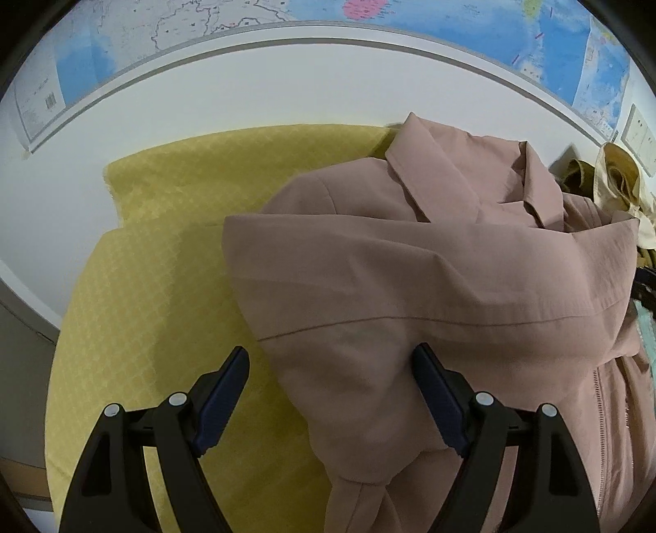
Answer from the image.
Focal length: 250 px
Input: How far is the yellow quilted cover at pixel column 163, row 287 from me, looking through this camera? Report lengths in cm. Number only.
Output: 16.2
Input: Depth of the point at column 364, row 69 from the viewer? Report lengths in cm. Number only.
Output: 17.2
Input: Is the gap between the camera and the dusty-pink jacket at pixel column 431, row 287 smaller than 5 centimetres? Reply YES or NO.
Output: NO
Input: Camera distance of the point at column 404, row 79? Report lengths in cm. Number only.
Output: 17.6
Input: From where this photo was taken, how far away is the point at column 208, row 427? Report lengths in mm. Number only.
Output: 65
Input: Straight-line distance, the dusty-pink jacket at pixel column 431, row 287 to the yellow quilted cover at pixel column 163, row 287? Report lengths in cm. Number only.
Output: 17.9
